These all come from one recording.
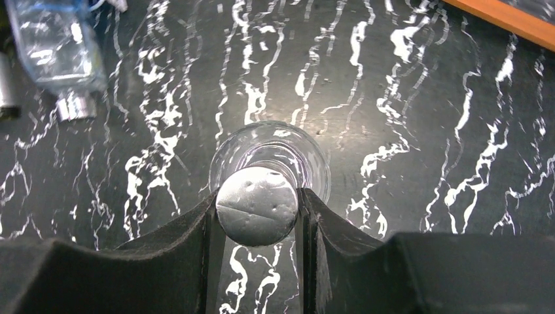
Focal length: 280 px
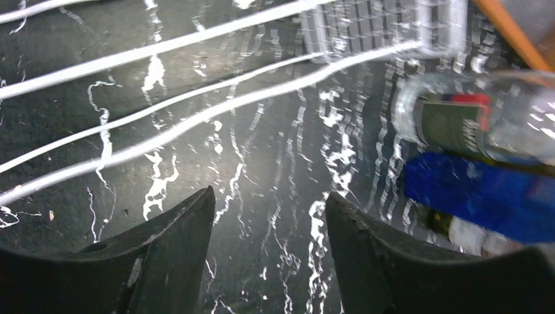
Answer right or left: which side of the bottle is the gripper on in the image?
left
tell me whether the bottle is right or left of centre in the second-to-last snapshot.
left
